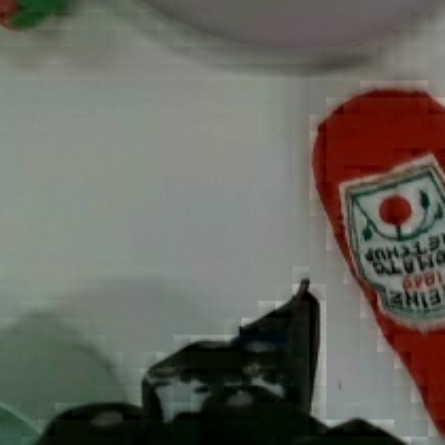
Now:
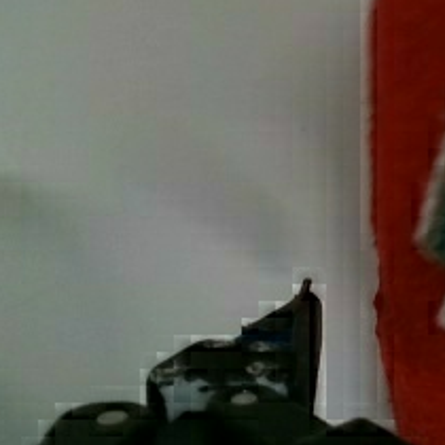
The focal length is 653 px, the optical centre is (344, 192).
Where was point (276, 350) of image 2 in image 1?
on the gripper
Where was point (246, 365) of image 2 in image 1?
on the gripper
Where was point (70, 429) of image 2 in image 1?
on the gripper
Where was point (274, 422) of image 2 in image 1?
on the gripper
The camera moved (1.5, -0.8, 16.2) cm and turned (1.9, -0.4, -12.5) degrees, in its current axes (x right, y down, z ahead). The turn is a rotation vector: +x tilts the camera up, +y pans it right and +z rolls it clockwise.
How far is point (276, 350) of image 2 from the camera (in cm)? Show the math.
In image 1: it moves with the camera, so can't triangulate
Estimated depth ≈ 12.3 cm
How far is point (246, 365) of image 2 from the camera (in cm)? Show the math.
In image 1: it moves with the camera, so can't triangulate
Estimated depth ≈ 11.7 cm
